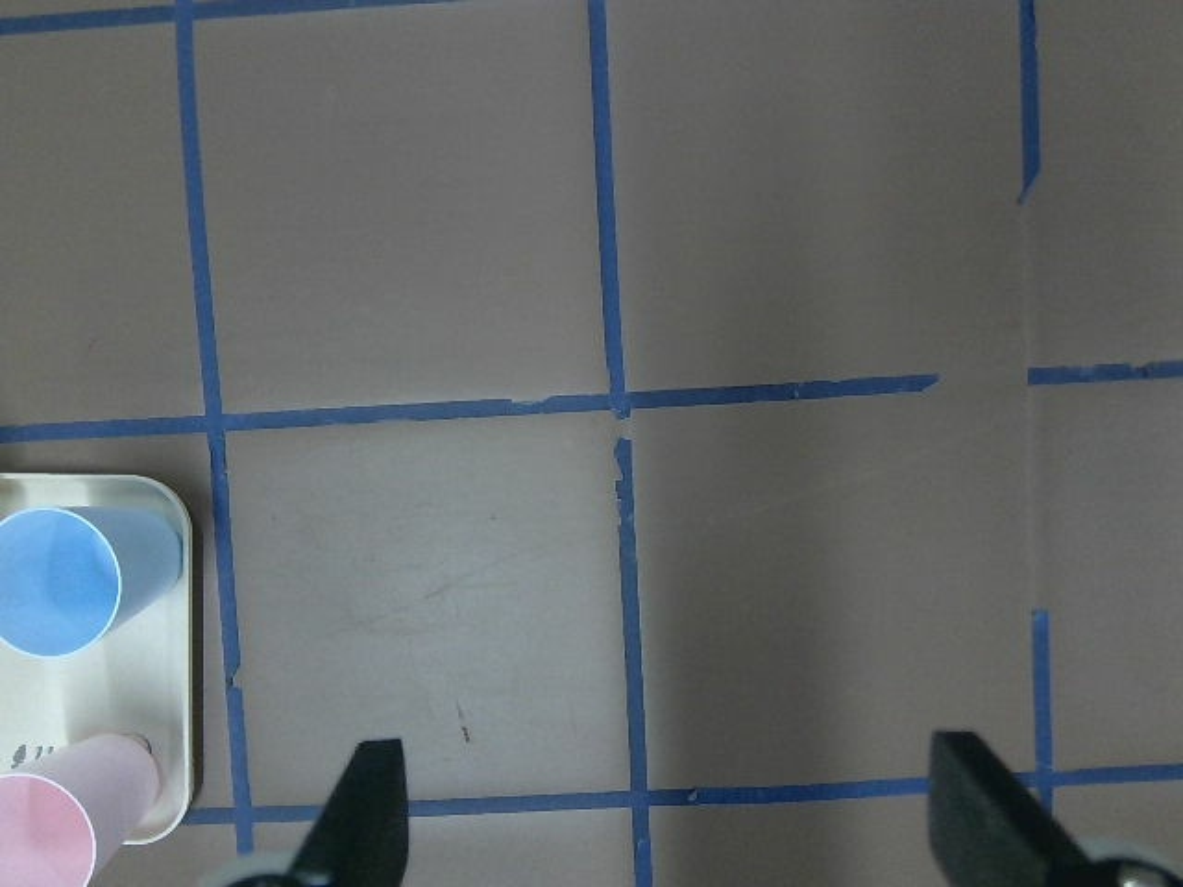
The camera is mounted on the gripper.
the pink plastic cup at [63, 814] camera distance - 48.9 cm.
